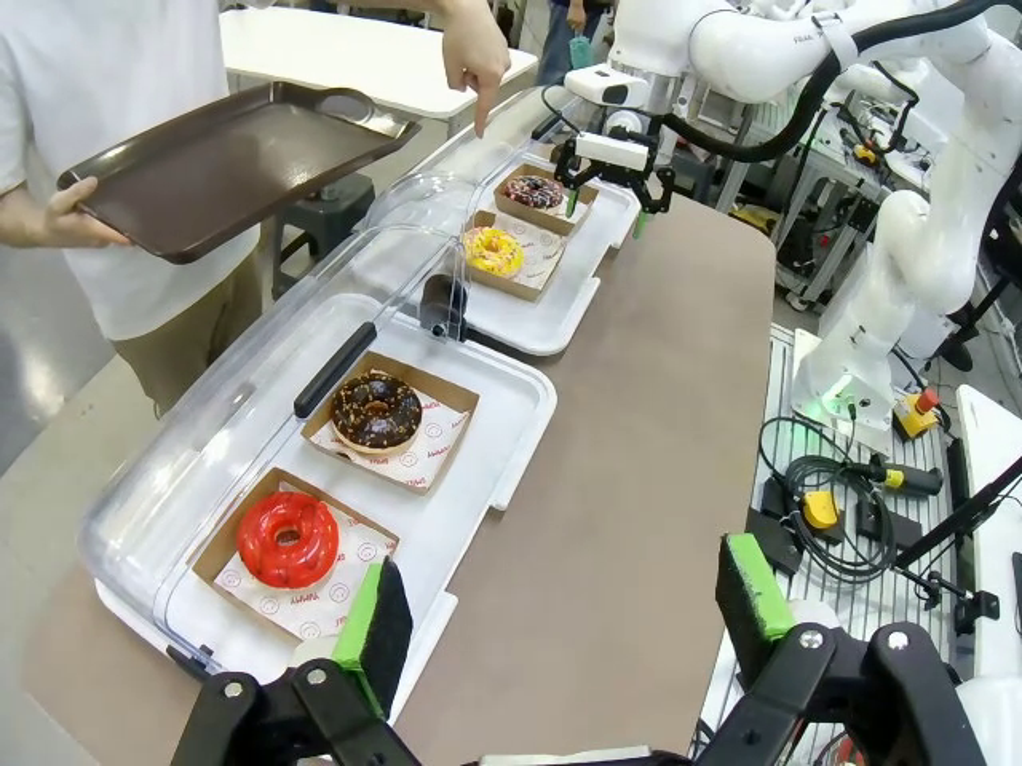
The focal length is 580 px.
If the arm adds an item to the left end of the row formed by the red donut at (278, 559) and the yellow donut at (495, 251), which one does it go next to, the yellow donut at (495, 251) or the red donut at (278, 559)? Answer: the red donut
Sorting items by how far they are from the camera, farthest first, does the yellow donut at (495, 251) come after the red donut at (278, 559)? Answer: no
